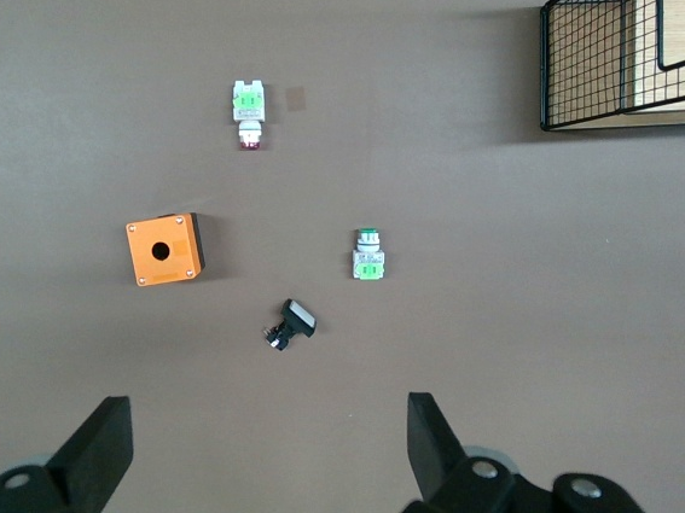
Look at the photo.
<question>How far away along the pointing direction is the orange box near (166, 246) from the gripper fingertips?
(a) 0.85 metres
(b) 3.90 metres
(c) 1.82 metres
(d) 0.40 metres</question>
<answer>(d) 0.40 metres</answer>
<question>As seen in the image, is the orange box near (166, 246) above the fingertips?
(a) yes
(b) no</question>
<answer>(a) yes</answer>
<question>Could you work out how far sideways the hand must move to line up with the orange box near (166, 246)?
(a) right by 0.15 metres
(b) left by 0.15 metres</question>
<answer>(b) left by 0.15 metres</answer>
